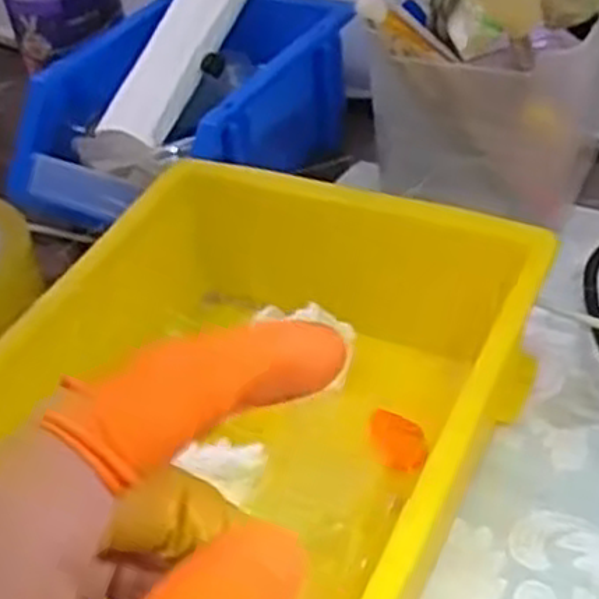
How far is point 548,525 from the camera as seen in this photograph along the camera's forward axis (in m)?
0.37

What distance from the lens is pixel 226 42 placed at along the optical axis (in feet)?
1.85

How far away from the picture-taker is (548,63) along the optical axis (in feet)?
1.45

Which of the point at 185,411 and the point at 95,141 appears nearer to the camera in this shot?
the point at 185,411

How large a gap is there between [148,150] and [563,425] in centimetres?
24.3

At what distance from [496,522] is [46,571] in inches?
9.76

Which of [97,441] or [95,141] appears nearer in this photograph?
[97,441]

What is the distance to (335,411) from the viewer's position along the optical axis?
395mm

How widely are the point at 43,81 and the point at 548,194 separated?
0.27m

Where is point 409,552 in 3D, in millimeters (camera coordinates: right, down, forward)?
(32, 73, 287)

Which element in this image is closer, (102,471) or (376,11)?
(102,471)

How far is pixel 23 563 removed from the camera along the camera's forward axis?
15.2 cm

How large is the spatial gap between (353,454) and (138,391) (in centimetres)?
21.8

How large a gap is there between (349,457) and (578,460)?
9.4cm

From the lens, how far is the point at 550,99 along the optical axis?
1.501ft

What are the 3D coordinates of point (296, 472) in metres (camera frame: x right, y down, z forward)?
(-0.001, 0.063, 0.360)

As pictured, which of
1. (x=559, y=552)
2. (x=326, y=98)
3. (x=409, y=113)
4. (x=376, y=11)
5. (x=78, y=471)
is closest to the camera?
(x=78, y=471)

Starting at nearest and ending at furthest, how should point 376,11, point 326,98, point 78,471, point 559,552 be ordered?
1. point 78,471
2. point 559,552
3. point 376,11
4. point 326,98

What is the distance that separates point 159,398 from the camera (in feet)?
0.55

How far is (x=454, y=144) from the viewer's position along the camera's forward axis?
1.651ft

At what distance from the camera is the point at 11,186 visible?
0.53 metres

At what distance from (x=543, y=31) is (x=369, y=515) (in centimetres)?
23.7

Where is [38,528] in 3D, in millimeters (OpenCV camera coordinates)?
(-41, 36, 155)
